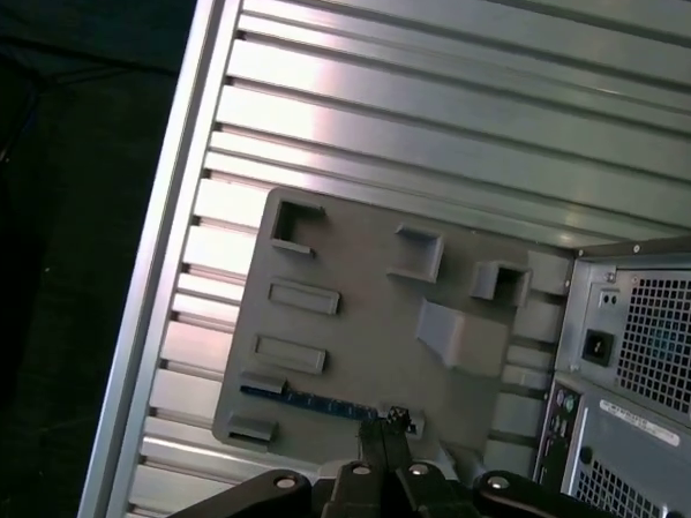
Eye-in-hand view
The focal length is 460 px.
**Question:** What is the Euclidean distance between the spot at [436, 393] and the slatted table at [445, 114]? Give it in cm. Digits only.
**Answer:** 22.9

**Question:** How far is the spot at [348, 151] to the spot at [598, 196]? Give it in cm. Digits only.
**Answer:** 21.2

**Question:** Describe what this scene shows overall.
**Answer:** A black gripper reaches in from the bottom edge toward a grey plate with raised holders, where a thin blue circuit board lies. The plate rests on a shiny slatted metal surface, and a metal computer case with mesh vents is at the right. The area to the left of the surface is dark.

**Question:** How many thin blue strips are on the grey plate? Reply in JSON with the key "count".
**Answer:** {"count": 1}

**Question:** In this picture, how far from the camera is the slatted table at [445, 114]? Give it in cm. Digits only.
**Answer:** 37.9

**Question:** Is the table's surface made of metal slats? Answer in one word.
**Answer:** Yes

